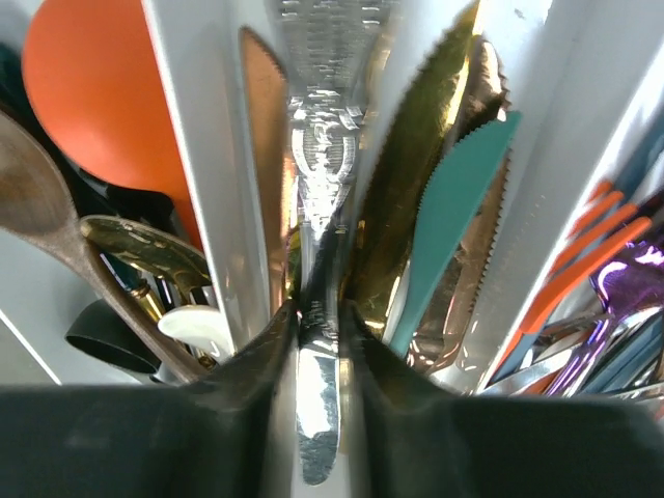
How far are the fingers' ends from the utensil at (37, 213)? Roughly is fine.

About 92 millimetres

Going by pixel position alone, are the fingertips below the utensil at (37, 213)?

Yes

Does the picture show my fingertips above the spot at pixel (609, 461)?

Yes

